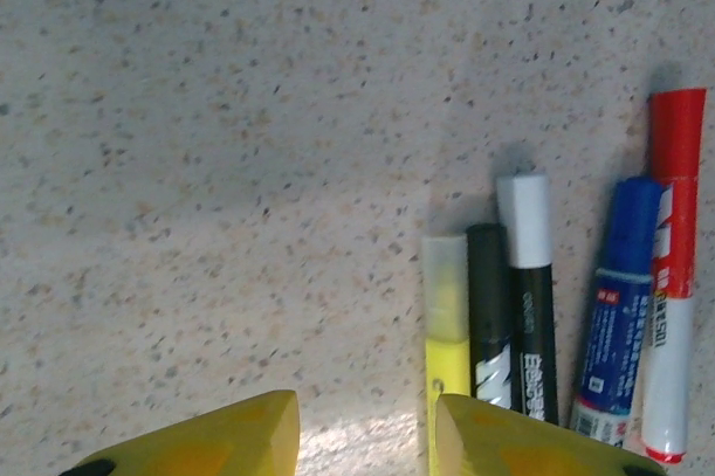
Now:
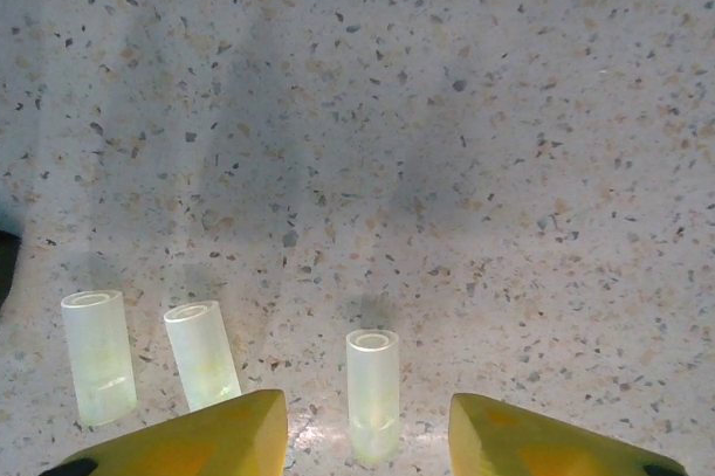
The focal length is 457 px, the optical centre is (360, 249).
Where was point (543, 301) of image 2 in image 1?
[155, 299]
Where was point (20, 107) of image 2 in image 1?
out of view
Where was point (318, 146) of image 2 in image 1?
out of view
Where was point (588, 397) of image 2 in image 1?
[231, 380]
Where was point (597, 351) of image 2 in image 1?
[225, 335]
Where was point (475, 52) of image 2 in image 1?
[9, 76]
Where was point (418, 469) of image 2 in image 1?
out of view
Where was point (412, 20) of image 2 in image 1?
out of view
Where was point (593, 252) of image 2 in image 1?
[190, 244]
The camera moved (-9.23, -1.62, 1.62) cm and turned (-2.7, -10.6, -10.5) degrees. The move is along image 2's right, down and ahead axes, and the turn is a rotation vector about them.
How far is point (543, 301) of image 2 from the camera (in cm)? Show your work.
In image 1: (155, 299)
Lens distortion: small
With the camera's turn undone = (155, 299) rotated by (2.7, 10.6, 10.5) degrees = (246, 247)
Parallax in x = 246 − 543 = -297 px
Pixels from centre = 246 − 360 = -114 px
Depth = (focal length × move right − pixels from centre × move ahead) / parallax = (457 × (-9.23) − (-114) × 1.62) / (-297) = (-4218.11 − (-184.68)) / (-297) = -4033.43 / (-297) = 13.6 cm
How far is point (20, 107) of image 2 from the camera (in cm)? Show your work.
In image 1: out of view, so can't triangulate
Estimated depth ≈ 12.3 cm
